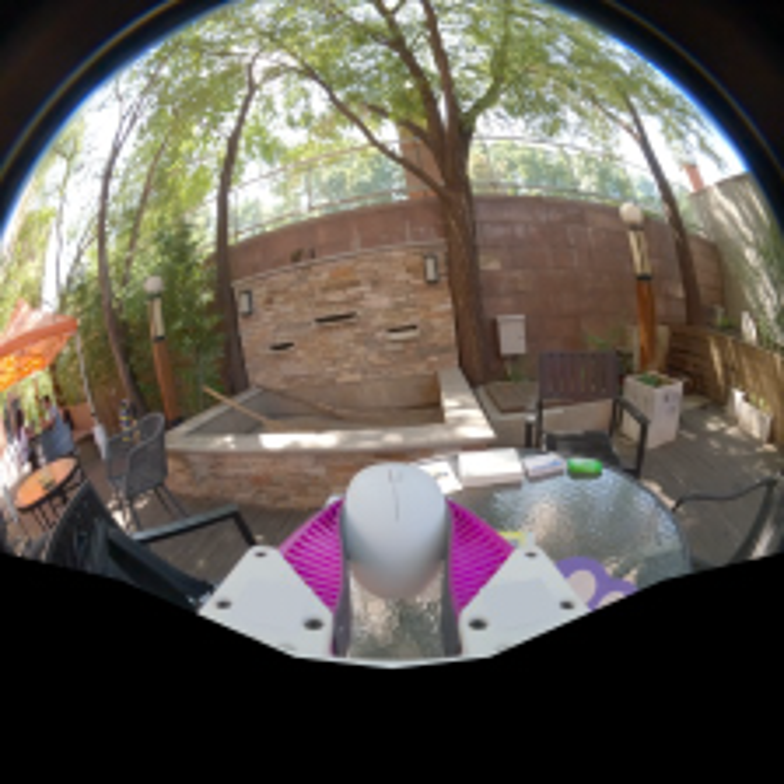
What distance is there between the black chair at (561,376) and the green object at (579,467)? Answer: 101.9 cm
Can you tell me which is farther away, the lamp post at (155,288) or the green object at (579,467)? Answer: the lamp post
